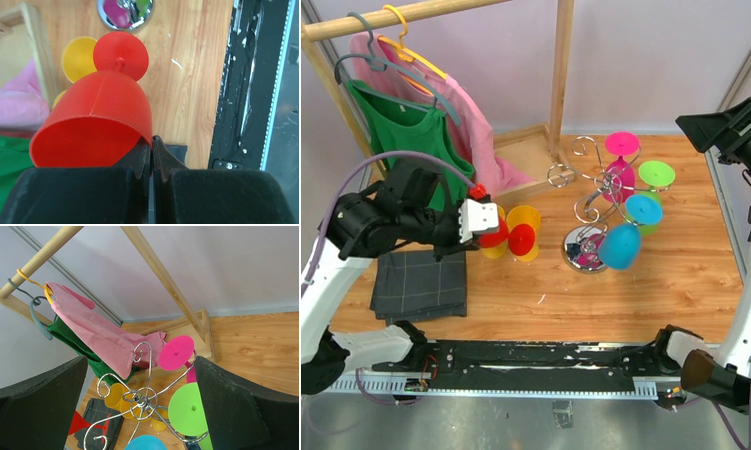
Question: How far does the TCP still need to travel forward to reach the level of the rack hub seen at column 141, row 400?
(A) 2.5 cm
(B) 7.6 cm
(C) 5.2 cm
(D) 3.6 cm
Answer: D

